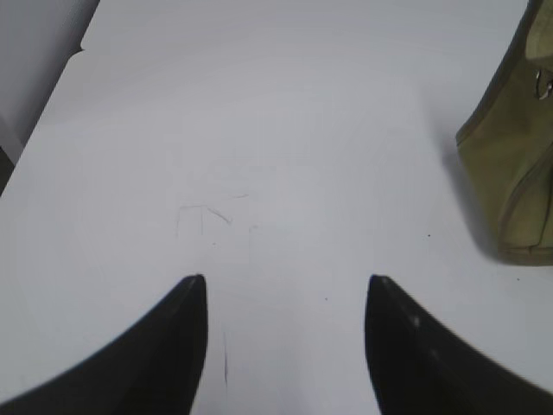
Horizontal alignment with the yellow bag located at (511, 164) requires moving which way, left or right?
right
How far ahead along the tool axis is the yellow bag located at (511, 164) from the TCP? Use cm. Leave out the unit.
27.5
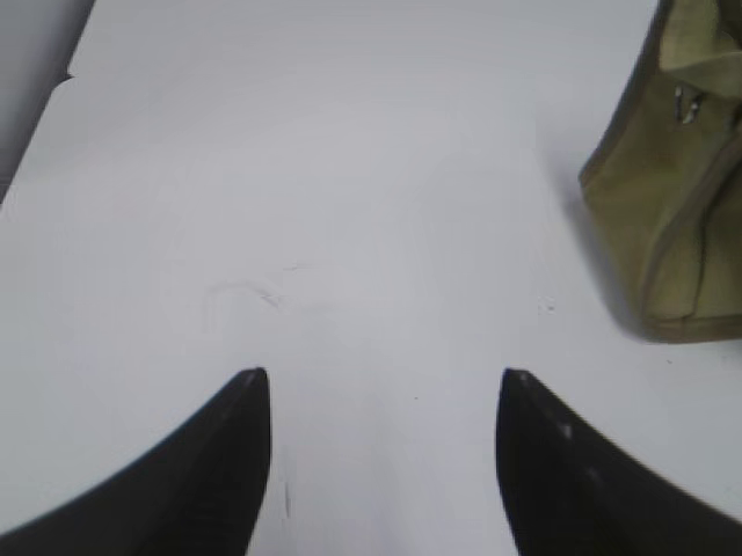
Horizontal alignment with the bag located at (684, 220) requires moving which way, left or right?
right
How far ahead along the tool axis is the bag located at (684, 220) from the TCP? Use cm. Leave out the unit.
22.8
